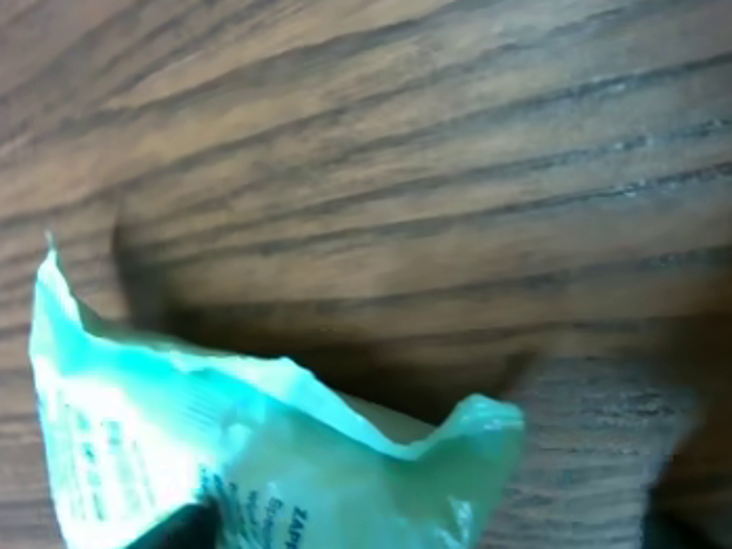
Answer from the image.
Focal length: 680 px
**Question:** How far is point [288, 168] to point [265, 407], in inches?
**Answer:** About 1.4 inches

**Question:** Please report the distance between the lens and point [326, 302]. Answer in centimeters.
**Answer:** About 10.7 centimeters

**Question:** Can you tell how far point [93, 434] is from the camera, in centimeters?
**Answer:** About 10.5 centimeters

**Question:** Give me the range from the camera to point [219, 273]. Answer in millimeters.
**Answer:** About 116 millimeters

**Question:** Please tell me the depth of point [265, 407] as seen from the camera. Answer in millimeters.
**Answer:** About 93 millimeters

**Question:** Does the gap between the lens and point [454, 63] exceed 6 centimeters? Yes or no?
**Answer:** Yes

